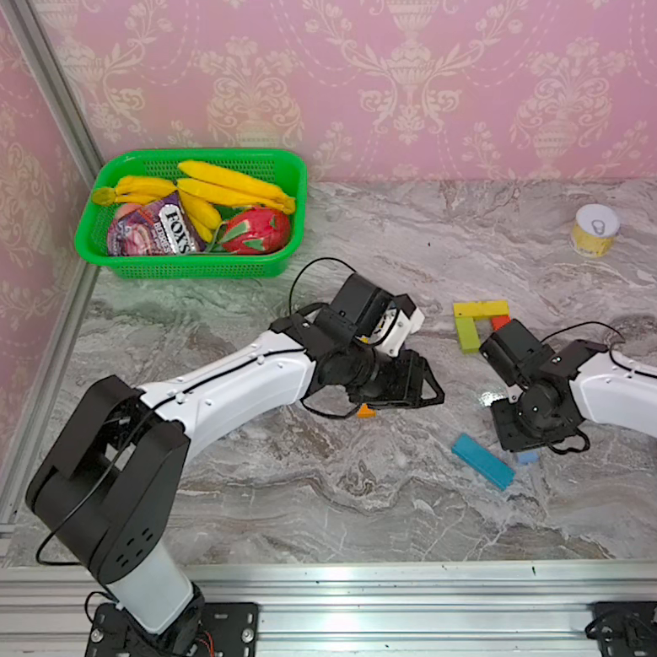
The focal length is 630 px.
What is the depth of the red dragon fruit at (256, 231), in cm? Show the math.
Endpoints: (218, 231), (293, 231)
Physical span ≈ 12.7 cm
Span in pixels = 293 - 218 = 75 px
Depth = focal length × physical span / span in pixels = 630 × 12.7 / 75 = 106.7 cm
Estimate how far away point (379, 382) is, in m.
0.753
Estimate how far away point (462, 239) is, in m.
1.156
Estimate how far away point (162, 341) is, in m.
1.020
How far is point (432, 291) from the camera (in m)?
1.082
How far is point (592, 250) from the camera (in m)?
1.120
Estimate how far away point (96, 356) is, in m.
1.003
